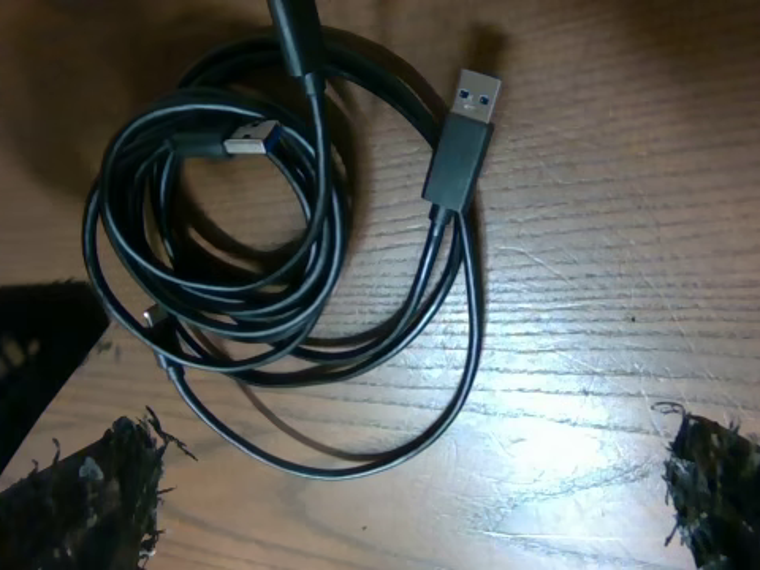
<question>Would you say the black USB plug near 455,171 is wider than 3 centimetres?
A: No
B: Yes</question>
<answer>A</answer>
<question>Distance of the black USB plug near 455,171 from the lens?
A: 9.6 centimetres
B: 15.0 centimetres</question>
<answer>B</answer>
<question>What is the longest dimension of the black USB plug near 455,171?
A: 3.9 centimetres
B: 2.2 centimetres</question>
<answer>A</answer>
